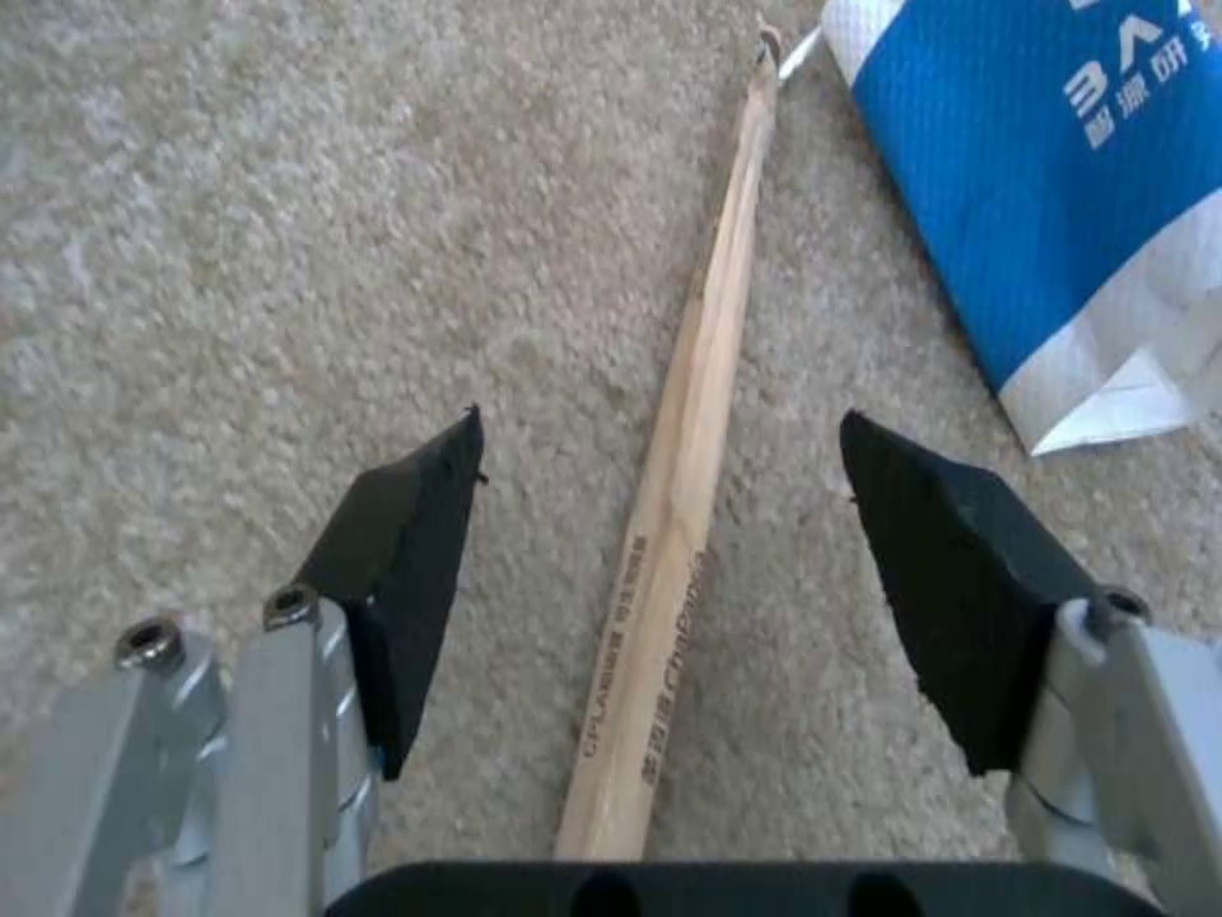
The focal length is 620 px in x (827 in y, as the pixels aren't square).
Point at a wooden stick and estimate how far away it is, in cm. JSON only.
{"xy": [647, 628], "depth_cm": 12.6}
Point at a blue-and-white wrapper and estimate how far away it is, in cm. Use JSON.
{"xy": [1045, 131], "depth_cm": 15.6}
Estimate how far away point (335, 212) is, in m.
0.155
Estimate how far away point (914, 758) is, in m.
0.138
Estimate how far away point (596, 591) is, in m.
0.137
